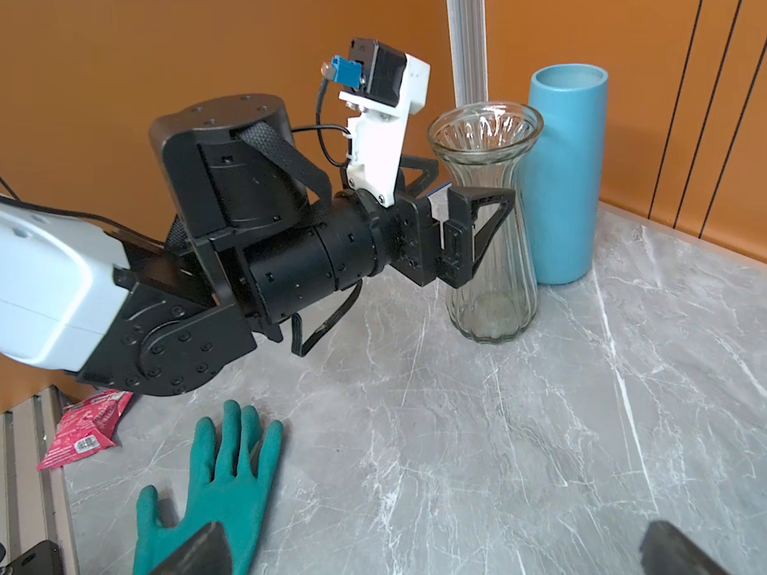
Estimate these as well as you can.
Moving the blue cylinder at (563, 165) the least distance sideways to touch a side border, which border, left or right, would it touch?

right

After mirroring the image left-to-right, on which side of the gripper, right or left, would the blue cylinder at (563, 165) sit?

left

